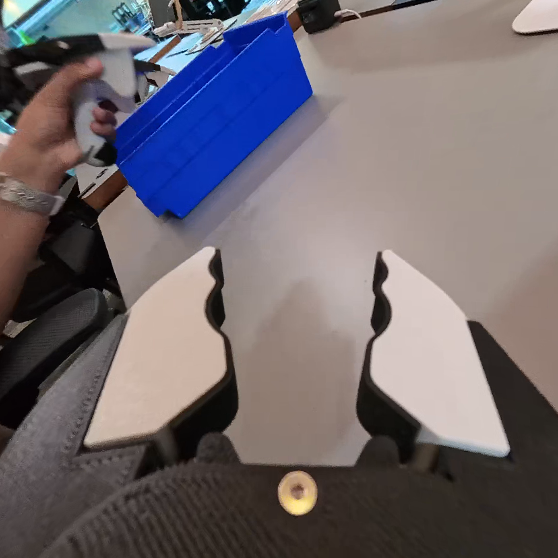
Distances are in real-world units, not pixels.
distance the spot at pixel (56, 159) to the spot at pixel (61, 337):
0.194 metres
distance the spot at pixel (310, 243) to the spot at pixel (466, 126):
0.164 metres
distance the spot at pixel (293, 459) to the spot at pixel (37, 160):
0.395 metres
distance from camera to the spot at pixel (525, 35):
0.283 metres
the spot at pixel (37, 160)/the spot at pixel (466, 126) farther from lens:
The spot at pixel (37, 160)
